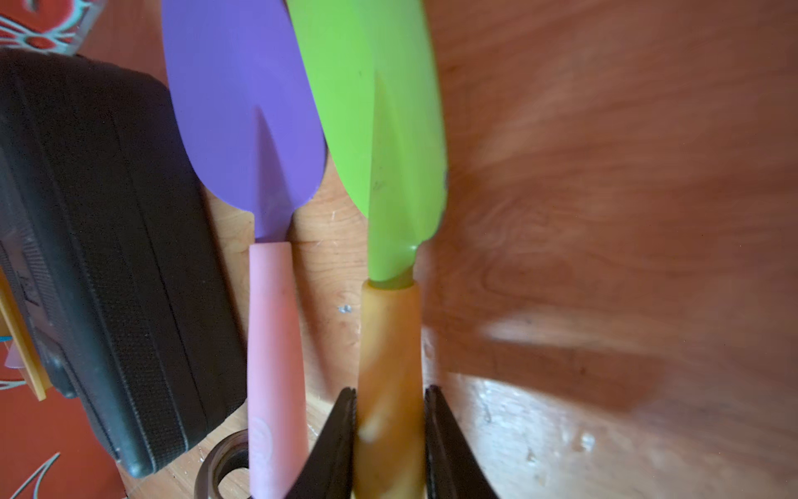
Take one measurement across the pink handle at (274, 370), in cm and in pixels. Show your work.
Physical size ≈ 2.4 cm
Opposite edges: (247, 371), (303, 369)
Size in pixels = √((303 - 247)² + (371 - 369)²) = 56 px
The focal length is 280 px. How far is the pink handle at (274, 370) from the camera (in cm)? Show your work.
Distance from the camera = focal length · physical size / size in pixels = 280 · 2.4 / 56 = 12.0 cm
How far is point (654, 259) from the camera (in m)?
0.06
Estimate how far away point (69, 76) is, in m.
0.12
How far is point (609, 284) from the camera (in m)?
0.07
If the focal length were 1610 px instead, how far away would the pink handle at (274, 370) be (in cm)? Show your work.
Distance from the camera = focal length · physical size / size in pixels = 1610 · 2.4 / 56 = 69.0 cm
